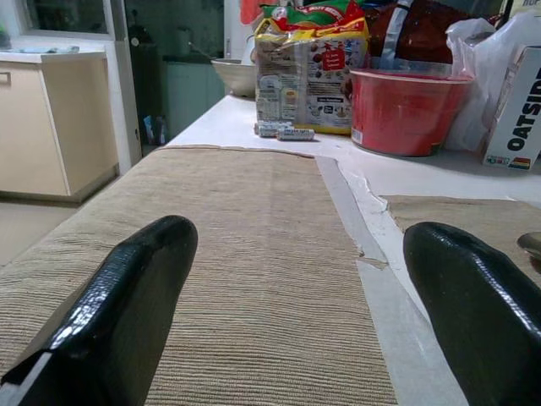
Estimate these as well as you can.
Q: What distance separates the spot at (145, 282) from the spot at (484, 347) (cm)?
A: My estimate is 6.9 cm.
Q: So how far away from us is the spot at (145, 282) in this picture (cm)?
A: Around 6.9 cm.
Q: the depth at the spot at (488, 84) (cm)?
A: Estimated at 34.3 cm.
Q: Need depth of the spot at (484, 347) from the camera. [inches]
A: Around 2.7 in.
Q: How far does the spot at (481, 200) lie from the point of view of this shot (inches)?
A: Close to 11.1 in.
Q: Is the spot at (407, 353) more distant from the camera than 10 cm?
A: yes
